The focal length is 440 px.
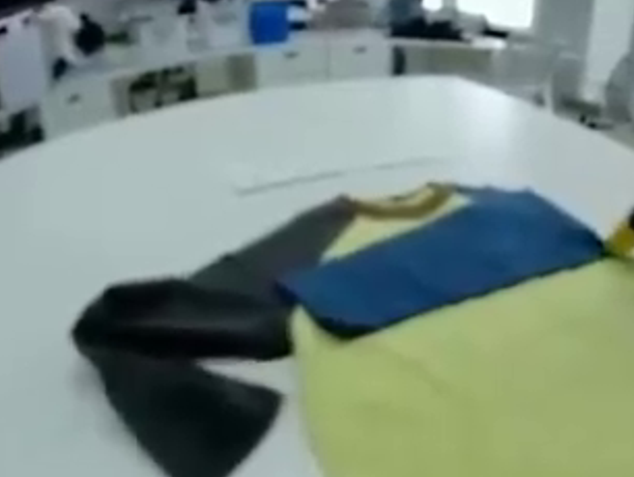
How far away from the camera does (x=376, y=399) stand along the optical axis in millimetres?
238

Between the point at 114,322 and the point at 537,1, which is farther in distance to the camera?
the point at 537,1

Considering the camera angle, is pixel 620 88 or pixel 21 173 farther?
pixel 620 88

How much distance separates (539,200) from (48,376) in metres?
0.50

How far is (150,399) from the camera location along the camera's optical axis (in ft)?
0.77

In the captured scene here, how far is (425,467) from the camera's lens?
19.5cm

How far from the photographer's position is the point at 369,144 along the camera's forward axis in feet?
2.07

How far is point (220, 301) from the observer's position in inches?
12.13

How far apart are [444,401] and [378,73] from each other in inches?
98.21

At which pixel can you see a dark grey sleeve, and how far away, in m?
(173,372), 0.255 m

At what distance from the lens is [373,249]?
0.37 m

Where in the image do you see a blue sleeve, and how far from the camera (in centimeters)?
[442,247], 36.6 centimeters

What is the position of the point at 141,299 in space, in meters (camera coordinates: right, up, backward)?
(-0.123, -0.038, -0.290)

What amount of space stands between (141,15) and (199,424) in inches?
262.98

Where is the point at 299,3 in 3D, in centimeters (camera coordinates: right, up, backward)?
(-36.1, 333.6, -561.4)

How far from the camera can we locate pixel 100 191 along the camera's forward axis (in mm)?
557

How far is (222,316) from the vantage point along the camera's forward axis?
29.6cm

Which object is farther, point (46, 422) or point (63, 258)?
point (63, 258)

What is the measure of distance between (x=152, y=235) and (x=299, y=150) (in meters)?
0.26
